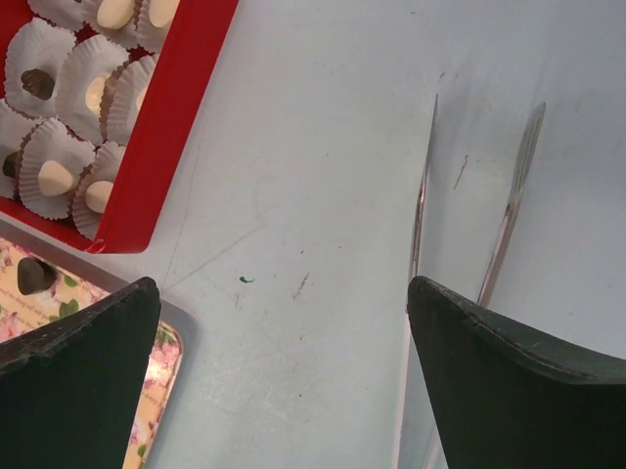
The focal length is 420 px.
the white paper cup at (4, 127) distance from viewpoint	40 centimetres
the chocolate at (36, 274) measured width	3 centimetres
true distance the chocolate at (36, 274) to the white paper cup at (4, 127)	15 centimetres
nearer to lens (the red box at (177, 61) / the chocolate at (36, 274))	the red box
